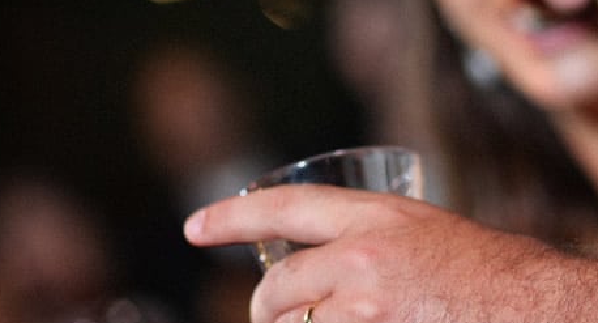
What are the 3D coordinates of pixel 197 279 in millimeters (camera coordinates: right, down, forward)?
(-331, 385, 3248)

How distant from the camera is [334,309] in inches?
33.0

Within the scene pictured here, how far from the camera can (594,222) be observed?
2.00 meters

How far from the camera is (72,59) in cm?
494

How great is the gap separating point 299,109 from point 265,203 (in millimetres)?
3398

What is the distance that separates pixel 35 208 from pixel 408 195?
10.8 ft

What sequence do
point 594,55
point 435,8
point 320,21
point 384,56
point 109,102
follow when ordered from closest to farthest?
point 594,55 < point 435,8 < point 384,56 < point 320,21 < point 109,102

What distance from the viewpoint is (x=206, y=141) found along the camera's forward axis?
12.4ft

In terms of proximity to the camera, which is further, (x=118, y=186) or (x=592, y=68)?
(x=118, y=186)

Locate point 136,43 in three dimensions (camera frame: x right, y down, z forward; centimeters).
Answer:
(-78, -57, 479)

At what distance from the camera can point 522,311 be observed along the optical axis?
75 cm

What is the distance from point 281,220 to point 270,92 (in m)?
3.44

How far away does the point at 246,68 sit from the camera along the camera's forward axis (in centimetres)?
444

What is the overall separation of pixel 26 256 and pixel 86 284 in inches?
15.1

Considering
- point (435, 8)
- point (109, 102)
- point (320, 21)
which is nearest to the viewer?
point (435, 8)

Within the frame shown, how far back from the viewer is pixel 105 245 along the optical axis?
3.69 meters

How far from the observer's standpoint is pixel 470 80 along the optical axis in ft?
6.81

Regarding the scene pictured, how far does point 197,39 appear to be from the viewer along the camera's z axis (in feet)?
15.3

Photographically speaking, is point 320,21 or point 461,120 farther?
point 320,21

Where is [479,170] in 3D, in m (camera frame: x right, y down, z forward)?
(0.39, 0.02, 2.09)

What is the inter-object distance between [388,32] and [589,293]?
2686 mm

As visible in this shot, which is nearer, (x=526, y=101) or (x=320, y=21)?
(x=526, y=101)

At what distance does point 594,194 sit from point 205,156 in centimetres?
200
